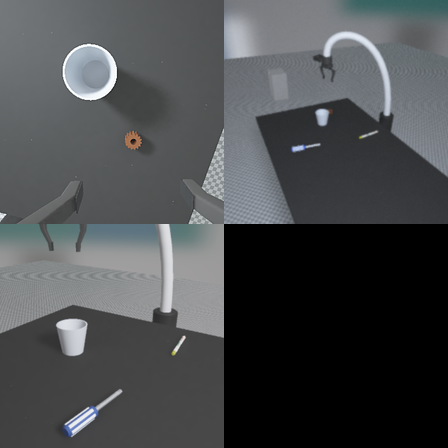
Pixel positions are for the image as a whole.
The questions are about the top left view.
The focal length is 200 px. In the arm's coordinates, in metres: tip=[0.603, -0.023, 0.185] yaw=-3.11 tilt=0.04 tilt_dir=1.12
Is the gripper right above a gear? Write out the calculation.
Gear: at (134, 142)
Spot straight below the gripper: (123, 121)
Error right in the picture ≈ 0.020 m
Error up in the picture ≈ -0.039 m
Picture right, in the arm's axes = (cos(yaw), sin(yaw)) = (cos(-3.11), sin(-3.11)) = (-1.000, -0.032)
Picture up, in the arm's axes = (-sin(yaw), cos(yaw)) = (0.032, -1.000)
Move = error right × picture right + error up × picture up = 0.020 × (-1.000, -0.032) + (-0.039) × (0.032, -1.000) = (-0.021, 0.038) m
New position = tip + move = (0.603, -0.023) + (-0.021, 0.038) = (0.582, 0.015) m
Distance to move = √((-0.021)² + 0.038²) = 0.043 m
Lined up (within 0.02 m)? 0.043 ≥ 0.02, so no
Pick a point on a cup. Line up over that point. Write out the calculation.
Cup: at (89, 72)
Spot straight below the gripper: (123, 121)
Error right in the picture ≈ -0.060 m
Error up in the picture ≈ 0.091 m
Picture right, in the arm's axes = (cos(yaw), sin(yaw)) = (cos(-3.11), sin(-3.11)) = (-1.000, -0.032)
Picture up, in the arm's axes = (-sin(yaw), cos(yaw)) = (0.032, -1.000)
Move = error right × picture right + error up × picture up = -0.060 × (-1.000, -0.032) + 0.091 × (0.032, -1.000) = (0.063, -0.089) m
New position = tip + move = (0.603, -0.023) + (0.063, -0.089) = (0.666, -0.112) m
Distance to move = √(0.063² + (-0.089)²) = 0.109 m
Lined up before moving (within 0.02 m)? 0.109 ≥ 0.02, so no
